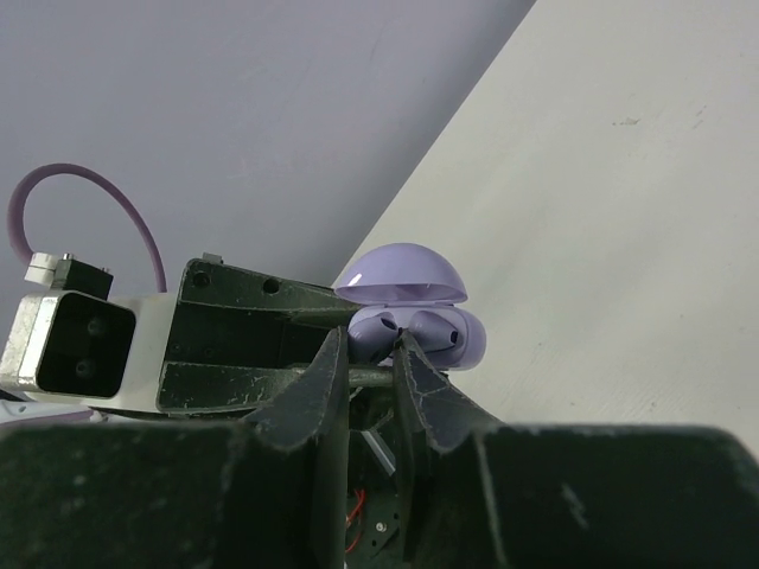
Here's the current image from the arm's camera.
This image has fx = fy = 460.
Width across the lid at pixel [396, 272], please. 1.9 cm
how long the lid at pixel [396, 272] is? 3.7 cm
